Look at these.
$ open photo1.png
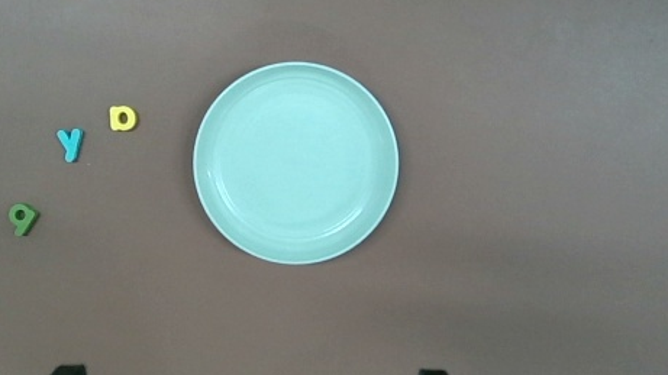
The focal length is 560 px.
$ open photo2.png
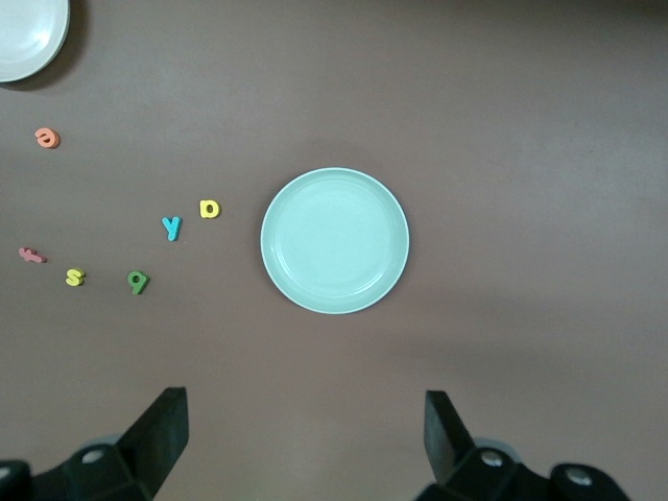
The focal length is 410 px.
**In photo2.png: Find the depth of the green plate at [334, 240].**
56.0 cm

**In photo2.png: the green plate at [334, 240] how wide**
20.0 cm

